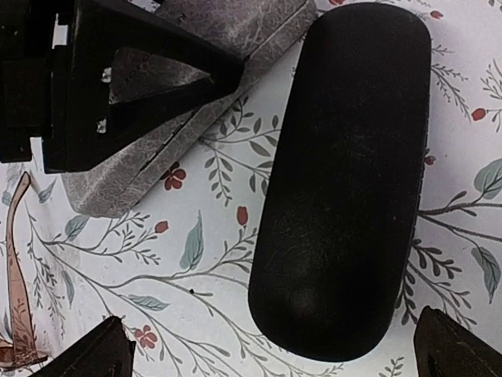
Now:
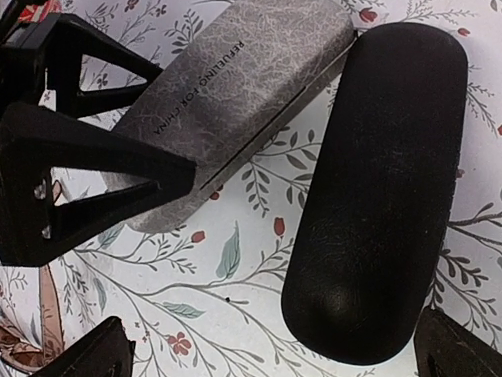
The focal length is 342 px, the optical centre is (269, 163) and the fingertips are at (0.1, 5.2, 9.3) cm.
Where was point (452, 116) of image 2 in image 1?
[416, 97]
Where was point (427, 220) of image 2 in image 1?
[394, 206]
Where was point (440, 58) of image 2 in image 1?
[400, 37]
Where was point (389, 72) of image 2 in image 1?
[352, 53]
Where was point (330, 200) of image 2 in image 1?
[291, 189]
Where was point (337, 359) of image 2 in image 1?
[308, 356]
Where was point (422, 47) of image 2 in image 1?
[380, 25]
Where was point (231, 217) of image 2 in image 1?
[194, 206]
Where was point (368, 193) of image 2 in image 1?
[329, 180]
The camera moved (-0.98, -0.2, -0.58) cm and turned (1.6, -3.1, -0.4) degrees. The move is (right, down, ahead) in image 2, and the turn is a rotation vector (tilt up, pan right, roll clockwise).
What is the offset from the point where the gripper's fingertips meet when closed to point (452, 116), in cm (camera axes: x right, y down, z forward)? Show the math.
Match in image 1: (416, 97)
Lens distortion: too large to triangulate
Estimated depth ≈ 12.4 cm
Right of the camera ≈ 7.4 cm
Down from the camera ≈ -1.9 cm
Offset = (right, down, depth) - fingertips = (7.4, -1.9, 12.4) - (0.1, 5.2, 9.3) = (7.3, -7.1, 3.1) cm
Between the fingers? no
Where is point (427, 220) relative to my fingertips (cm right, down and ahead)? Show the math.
Match in image 1: (394, 206)
Lens distortion: too large to triangulate
Estimated depth ≈ 11.8 cm
Right of the camera ≈ 5.9 cm
Down from the camera ≈ 2.2 cm
Offset = (right, down, depth) - fingertips = (5.9, 2.2, 11.8) - (0.1, 5.2, 9.3) = (5.8, -3.0, 2.5) cm
Between the fingers? no
